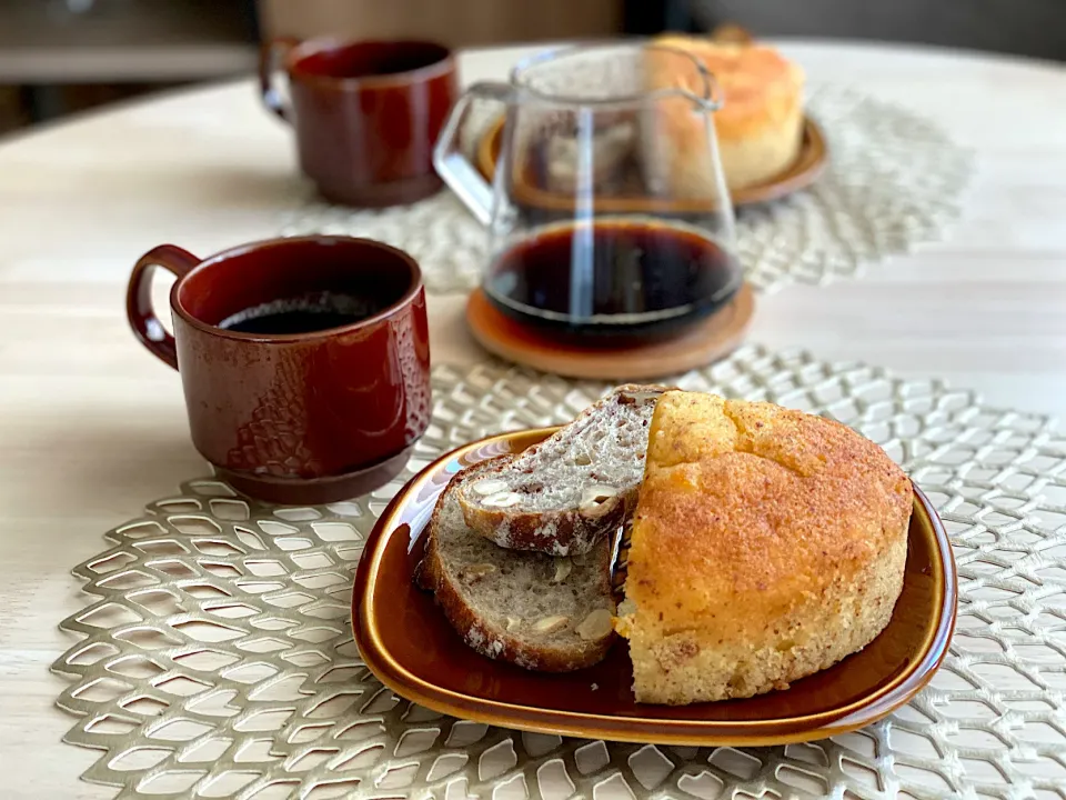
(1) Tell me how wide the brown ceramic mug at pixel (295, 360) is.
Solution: Roughly 9.8 centimetres.
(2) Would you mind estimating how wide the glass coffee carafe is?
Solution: About 12.6 centimetres, judging by the image.
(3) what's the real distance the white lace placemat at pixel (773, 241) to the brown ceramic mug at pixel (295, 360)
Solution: Roughly 29.7 centimetres in a straight line.
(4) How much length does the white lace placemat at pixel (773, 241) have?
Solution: Looks like 33.3 centimetres.
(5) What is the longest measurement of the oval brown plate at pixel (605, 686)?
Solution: Maybe 17.6 centimetres.
